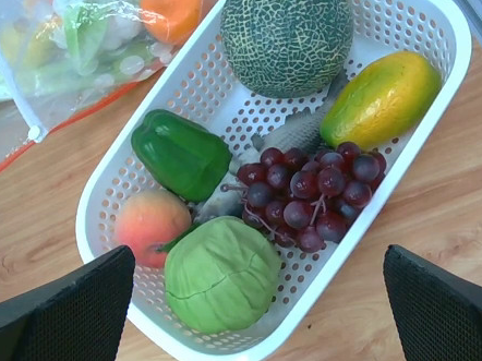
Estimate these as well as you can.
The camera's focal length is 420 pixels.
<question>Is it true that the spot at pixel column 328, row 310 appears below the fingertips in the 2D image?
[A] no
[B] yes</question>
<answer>B</answer>
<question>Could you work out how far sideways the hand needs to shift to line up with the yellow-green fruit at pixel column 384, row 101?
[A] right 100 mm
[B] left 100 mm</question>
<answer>A</answer>
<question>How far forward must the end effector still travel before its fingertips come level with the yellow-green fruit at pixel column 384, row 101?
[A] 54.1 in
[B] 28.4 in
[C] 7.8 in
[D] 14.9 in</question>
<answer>C</answer>
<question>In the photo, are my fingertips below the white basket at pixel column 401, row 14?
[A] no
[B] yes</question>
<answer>B</answer>
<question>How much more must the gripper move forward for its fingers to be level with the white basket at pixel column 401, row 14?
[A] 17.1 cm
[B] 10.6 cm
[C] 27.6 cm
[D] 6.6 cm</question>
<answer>C</answer>
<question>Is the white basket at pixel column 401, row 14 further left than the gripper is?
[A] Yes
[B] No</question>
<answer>B</answer>
